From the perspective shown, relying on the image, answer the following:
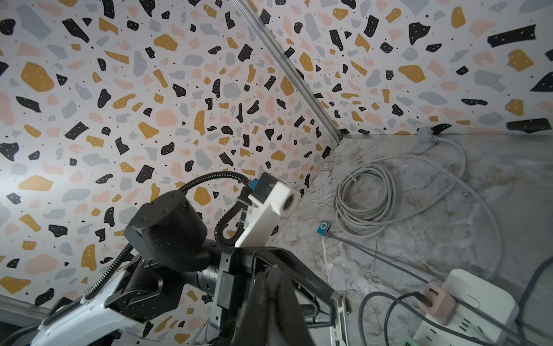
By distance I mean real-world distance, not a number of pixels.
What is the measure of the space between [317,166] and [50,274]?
0.939m

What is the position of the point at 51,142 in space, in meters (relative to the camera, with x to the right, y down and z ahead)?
(-0.584, -0.072, 0.512)

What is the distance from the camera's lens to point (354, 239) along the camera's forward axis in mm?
519

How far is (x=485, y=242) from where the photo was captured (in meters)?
0.346

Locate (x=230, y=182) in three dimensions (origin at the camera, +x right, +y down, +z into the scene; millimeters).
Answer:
(-155, 39, 724)

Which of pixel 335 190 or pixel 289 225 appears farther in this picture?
pixel 289 225

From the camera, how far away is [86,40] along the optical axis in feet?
1.681

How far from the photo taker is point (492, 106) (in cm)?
41.7

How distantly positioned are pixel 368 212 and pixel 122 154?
28.34 inches

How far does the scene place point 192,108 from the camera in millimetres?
637

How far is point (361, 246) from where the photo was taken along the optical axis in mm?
496

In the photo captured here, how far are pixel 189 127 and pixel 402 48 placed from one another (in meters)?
0.619

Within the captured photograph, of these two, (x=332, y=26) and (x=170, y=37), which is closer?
(x=332, y=26)

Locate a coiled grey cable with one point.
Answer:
(365, 197)

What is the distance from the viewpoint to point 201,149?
2.187 ft

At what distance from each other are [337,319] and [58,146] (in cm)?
74.4

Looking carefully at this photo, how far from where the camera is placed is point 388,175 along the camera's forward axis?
53.5 centimetres

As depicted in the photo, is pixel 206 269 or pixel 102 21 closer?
pixel 206 269
